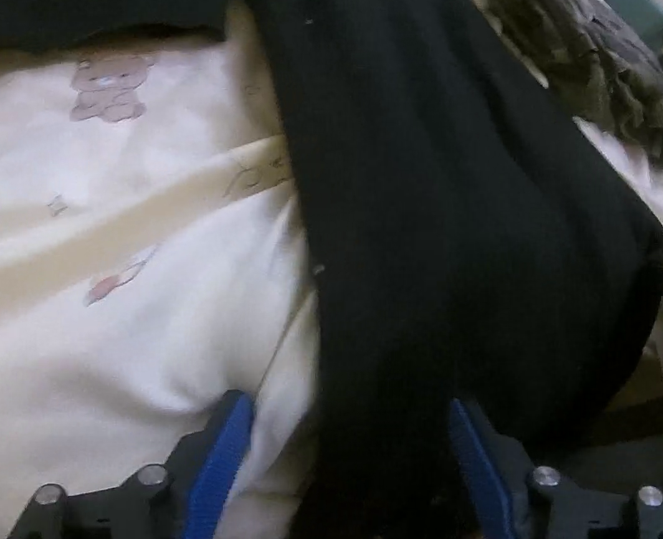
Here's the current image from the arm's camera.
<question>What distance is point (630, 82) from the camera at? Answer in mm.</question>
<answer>Around 267 mm.</answer>
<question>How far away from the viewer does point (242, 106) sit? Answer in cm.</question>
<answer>Around 17.9 cm.</answer>
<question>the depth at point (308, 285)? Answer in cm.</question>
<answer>Around 14.2 cm.</answer>
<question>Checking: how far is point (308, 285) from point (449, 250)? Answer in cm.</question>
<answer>Around 5.8 cm.</answer>
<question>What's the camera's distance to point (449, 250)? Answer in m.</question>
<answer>Around 0.149 m.</answer>
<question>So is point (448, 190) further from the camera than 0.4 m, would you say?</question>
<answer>No.</answer>
